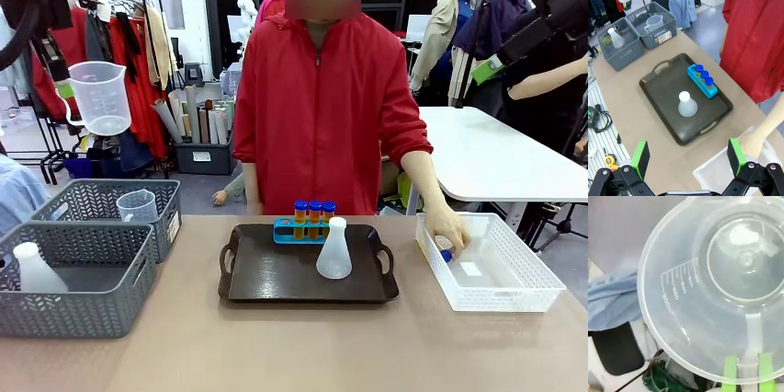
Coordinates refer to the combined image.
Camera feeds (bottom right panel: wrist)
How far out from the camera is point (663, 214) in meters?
1.730

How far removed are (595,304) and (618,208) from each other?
0.960m

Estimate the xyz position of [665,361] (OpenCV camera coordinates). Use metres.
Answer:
(-0.160, 0.493, 1.827)

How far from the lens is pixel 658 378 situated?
1.800 m

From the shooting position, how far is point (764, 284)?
185 millimetres

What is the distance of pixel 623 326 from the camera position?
153.3cm

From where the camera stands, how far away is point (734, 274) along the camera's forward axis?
19.0 centimetres

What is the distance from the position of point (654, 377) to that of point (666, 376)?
0.337 feet

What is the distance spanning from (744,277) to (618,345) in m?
1.507

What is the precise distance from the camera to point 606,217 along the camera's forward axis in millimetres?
2027

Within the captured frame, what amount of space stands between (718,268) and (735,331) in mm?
52

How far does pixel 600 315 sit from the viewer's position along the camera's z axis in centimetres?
137.9

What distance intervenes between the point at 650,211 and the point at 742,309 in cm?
173.8

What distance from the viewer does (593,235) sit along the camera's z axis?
215.7 centimetres

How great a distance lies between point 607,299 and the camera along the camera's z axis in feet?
4.637

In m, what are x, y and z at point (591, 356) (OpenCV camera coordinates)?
(-1.018, 0.642, 2.514)

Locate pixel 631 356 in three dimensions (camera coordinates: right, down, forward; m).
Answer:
(-0.352, 0.391, 1.542)

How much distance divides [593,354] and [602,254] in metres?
1.055
